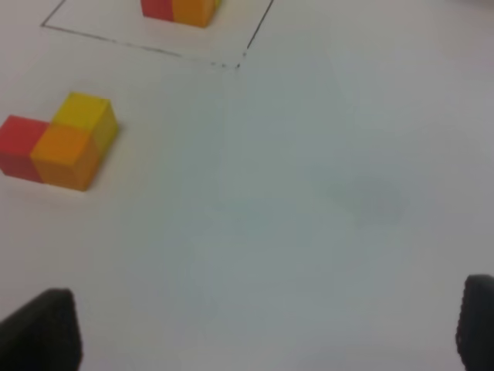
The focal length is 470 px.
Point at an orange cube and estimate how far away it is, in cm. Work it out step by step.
Position in the image: (65, 154)
Endpoints: (59, 185), (71, 128)
Apparent size = sqrt((71 - 59)^2 + (185 - 128)^2) = 58 px
Physical size: about 5.4 cm
Distance = focal length * physical size / apparent size = 470 * 5.4 / 58 = 43.8 cm
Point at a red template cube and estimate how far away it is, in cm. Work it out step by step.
Position in the image: (21, 133)
Endpoints: (18, 177), (25, 118)
Apparent size = sqrt((25 - 18)^2 + (177 - 118)^2) = 59 px
Physical size: about 5.5 cm
Distance = focal length * physical size / apparent size = 470 * 5.5 / 59 = 43.8 cm
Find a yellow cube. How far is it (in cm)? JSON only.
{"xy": [89, 114], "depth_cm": 44.5}
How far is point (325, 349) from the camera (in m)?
0.353
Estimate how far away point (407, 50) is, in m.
0.579
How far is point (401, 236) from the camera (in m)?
0.415
